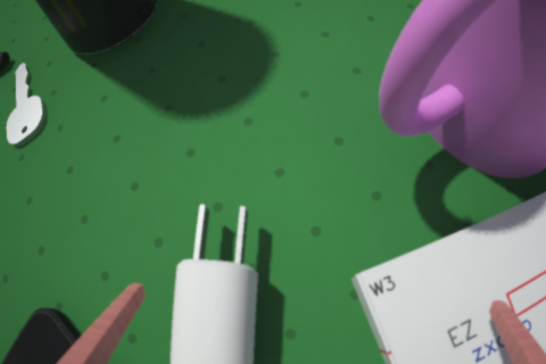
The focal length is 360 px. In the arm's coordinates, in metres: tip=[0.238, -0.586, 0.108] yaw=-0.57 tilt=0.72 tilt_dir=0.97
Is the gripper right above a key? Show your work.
Key: pixel (25, 112)
Where the gripper would land, going straight down: (315, 306)
Gap right in the picture: about -0.143 m
Gap up in the picture: about 0.073 m
Picture right, in the arm's axes = (cos(yaw), sin(yaw)) = (cos(-0.57), sin(-0.57)) = (0.842, -0.540)
Picture up, in the arm's axes = (-sin(yaw), cos(yaw)) = (0.540, 0.842)
Move = gap right * picture right + gap up * picture up = -0.143 * (0.842, -0.540) + 0.073 * (0.540, 0.842) = (-0.081, 0.139) m
Goal = tip + move = (0.238, -0.586) + (-0.081, 0.139) = (0.157, -0.447) m
Distance to move = sqrt((-0.081)^2 + 0.139^2) = 0.161 m
Lined up (within 0.02 m)? 0.161 >= 0.02, so no
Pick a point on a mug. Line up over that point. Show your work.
Mug: pixel (535, 52)
Where the gripper would land, going straight down: (315, 306)
Gap right in the picture: about 0.050 m
Gap up in the picture: about 0.058 m
Picture right, in the arm's axes = (cos(yaw), sin(yaw)) = (cos(-0.57), sin(-0.57)) = (0.842, -0.540)
Picture up, in the arm's axes = (-sin(yaw), cos(yaw)) = (0.540, 0.842)
Move = gap right * picture right + gap up * picture up = 0.050 * (0.842, -0.540) + 0.058 * (0.540, 0.842) = (0.073, 0.022) m
Goal = tip + move = (0.238, -0.586) + (0.073, 0.022) = (0.311, -0.564) m
Distance to move = sqrt(0.073^2 + 0.022^2) = 0.076 m
Already lined up (within 0.02 m)? 0.076 >= 0.02, so no
